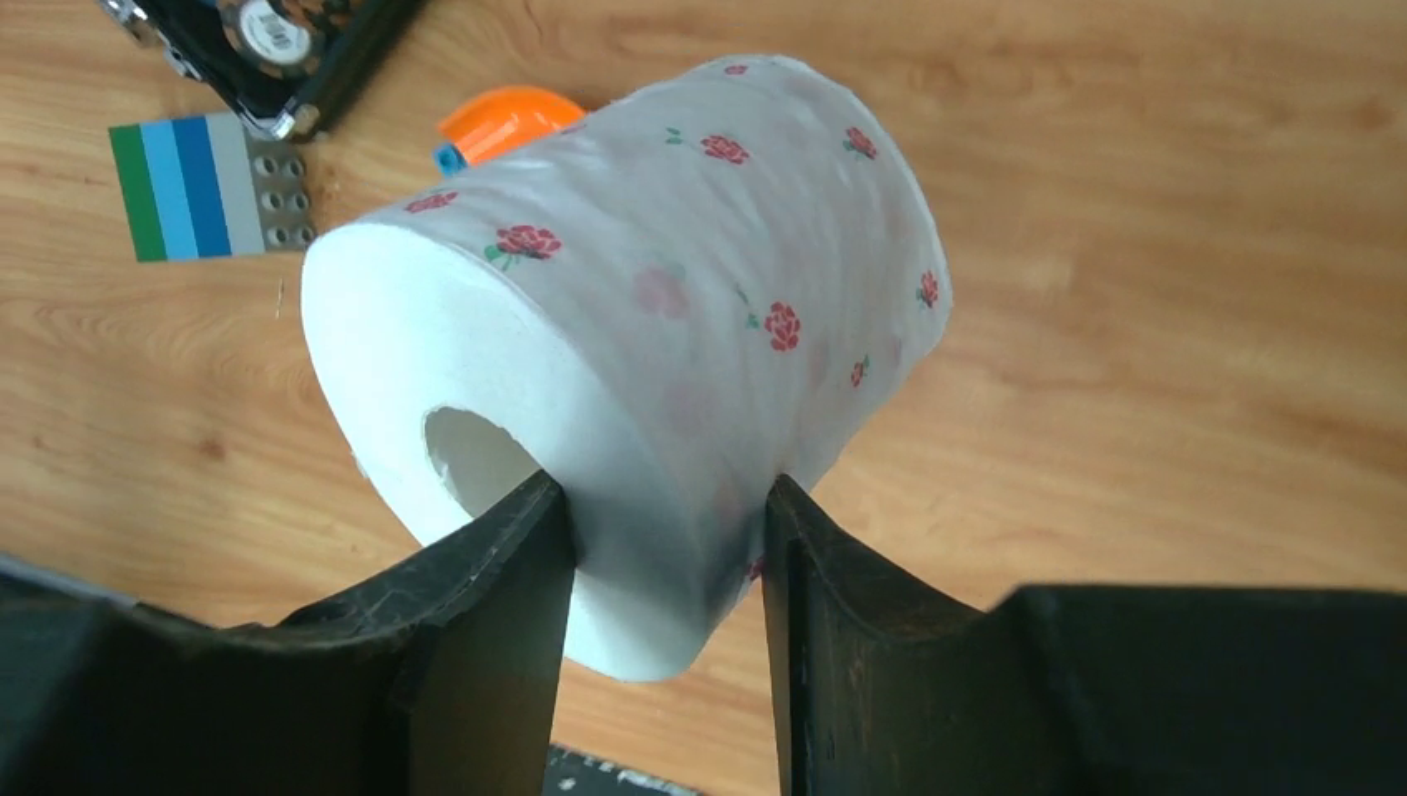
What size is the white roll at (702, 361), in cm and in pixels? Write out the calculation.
True span ≈ 14.6 cm
Edges: (388, 505), (942, 252)
Apparent span = √((942 − 388)² + (505 − 252)²) = 609 px
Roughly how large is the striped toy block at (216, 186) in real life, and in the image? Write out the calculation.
True span ≈ 8.8 cm
Edges: (123, 197), (303, 176)
Apparent span = √((303 − 123)² + (197 − 176)²) = 181 px
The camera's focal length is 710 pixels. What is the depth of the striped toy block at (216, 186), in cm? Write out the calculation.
Distance = focal length × true span ÷ apparent span = 710 × 8.8 ÷ 181 = 34.5 cm
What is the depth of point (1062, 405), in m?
0.294
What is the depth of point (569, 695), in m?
0.380
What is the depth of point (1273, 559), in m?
0.287
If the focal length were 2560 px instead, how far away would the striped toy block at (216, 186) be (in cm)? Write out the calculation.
Distance = focal length × true span ÷ apparent span = 2560 × 8.8 ÷ 181 = 124.5 cm
